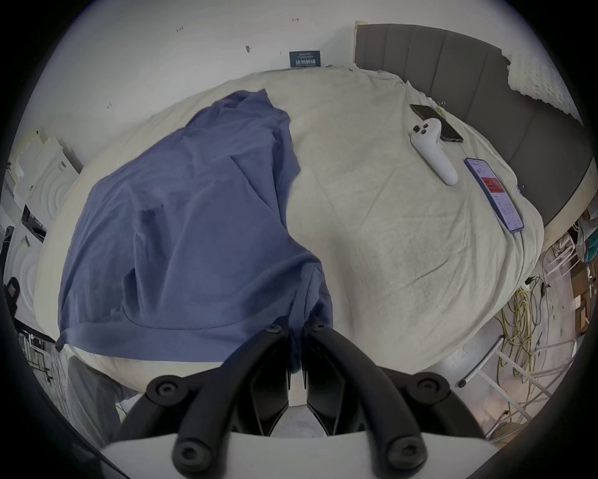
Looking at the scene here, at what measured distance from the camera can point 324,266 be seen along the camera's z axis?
155mm

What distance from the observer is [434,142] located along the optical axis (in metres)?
0.19

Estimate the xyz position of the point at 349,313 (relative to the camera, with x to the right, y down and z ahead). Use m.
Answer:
(0.042, 0.061, 0.136)

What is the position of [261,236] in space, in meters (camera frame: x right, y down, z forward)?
(-0.035, -0.003, 0.161)

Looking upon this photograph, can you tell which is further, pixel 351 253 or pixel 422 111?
pixel 422 111

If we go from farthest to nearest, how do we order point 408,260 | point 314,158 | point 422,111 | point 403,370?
point 422,111 > point 314,158 > point 408,260 > point 403,370

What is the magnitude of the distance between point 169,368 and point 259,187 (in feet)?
0.72

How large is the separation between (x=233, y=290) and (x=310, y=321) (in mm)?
83

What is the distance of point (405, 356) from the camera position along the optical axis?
11.4cm

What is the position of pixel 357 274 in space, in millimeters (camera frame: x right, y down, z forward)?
(51, 30, 150)

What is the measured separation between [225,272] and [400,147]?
29.9 cm

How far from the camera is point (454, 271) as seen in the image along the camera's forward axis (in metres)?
0.14

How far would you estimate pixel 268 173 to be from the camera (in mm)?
190

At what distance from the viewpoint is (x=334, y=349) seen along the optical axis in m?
0.07

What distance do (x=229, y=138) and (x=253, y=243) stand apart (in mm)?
199

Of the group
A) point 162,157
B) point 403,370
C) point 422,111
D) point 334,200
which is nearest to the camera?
point 403,370

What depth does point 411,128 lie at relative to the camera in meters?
0.26

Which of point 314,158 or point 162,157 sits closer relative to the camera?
point 314,158

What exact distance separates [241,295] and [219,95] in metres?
0.68

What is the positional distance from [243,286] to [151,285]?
11.9cm

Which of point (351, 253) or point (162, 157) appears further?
point (162, 157)

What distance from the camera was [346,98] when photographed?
31.2 centimetres

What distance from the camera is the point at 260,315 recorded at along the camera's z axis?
0.451 feet
